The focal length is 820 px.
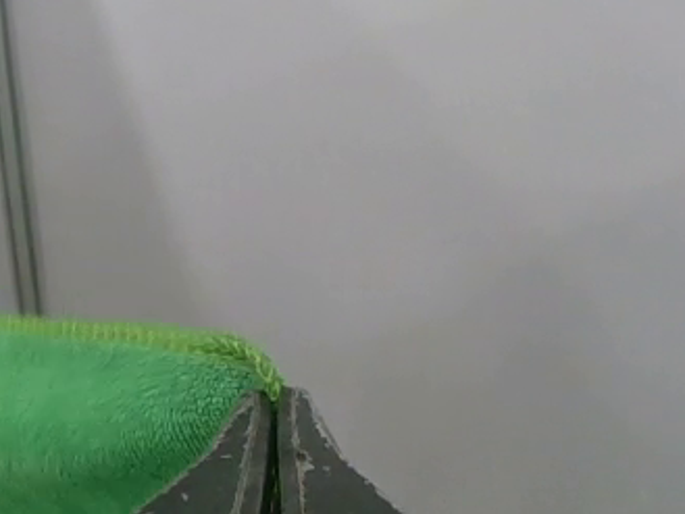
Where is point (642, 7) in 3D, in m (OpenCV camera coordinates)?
(0.214, -0.178, 0.604)

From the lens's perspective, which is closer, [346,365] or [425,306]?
[425,306]

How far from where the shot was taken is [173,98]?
2.790 ft

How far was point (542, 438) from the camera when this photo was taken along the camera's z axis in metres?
0.766

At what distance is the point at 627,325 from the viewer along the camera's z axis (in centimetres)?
68.8

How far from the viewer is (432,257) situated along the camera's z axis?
76.0cm

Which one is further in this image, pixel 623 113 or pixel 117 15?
pixel 117 15

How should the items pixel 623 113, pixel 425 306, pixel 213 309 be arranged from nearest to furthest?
pixel 623 113 < pixel 425 306 < pixel 213 309

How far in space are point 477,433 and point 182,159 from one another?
419 mm

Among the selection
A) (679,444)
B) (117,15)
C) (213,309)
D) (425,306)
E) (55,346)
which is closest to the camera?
(55,346)

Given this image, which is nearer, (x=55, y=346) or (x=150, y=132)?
(x=55, y=346)

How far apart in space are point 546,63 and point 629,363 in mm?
259

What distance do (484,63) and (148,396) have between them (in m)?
0.563

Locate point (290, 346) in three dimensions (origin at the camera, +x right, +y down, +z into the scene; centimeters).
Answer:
(-5.7, 9.8, 88.7)

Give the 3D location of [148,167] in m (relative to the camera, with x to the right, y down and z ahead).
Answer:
(-0.215, -0.099, 0.902)

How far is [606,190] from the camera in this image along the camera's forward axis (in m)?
0.660

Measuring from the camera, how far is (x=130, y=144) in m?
0.904

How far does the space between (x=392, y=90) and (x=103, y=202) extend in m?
0.412

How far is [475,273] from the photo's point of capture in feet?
2.438

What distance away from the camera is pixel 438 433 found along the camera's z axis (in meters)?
0.825

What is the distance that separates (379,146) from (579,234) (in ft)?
0.628

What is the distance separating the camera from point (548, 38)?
0.644 m

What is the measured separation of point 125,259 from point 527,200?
1.650ft
